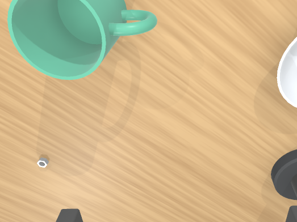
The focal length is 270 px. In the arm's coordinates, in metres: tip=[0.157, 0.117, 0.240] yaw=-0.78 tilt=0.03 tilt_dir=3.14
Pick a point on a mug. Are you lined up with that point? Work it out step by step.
Mug: pixel (71, 28)
Spot straight below the gripper: (185, 46)
Offset right in the picture ≈ -0.124 m
Offset up in the picture ≈ 0.024 m
Picture right, in the arm's axes = (cos(yaw), sin(yaw)) = (cos(-0.78), sin(-0.78)) = (0.711, -0.703)
Picture up, in the arm's axes = (-sin(yaw), cos(yaw)) = (0.703, 0.711)
Move = offset right · picture right + offset up · picture up = -0.124 · (0.711, -0.703) + 0.024 · (0.703, 0.711) = (-0.071, 0.104) m
New position = tip + move = (0.157, 0.117) + (-0.071, 0.104) = (0.086, 0.221) m
Distance to move = √((-0.071)² + 0.104²) = 0.126 m
Lined up (within 0.02 m)? 0.126 ≥ 0.02, so no
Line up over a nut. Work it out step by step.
Nut: pixel (41, 164)
Spot straight below the gripper: (185, 46)
Offset right in the picture ≈ -0.217 m
Offset up in the picture ≈ -0.173 m
Picture right, in the arm's axes = (cos(yaw), sin(yaw)) = (cos(-0.78), sin(-0.78)) = (0.711, -0.703)
Picture up, in the arm's axes = (-sin(yaw), cos(yaw)) = (0.703, 0.711)
Move = offset right · picture right + offset up · picture up = -0.217 · (0.711, -0.703) + (-0.173) · (0.703, 0.711) = (-0.276, 0.030) m
New position = tip + move = (0.157, 0.117) + (-0.276, 0.030) = (-0.119, 0.147) m
Distance to move = √((-0.276)² + 0.030²) = 0.278 m
Lined up already (within 0.02 m)? 0.278 ≥ 0.02, so no
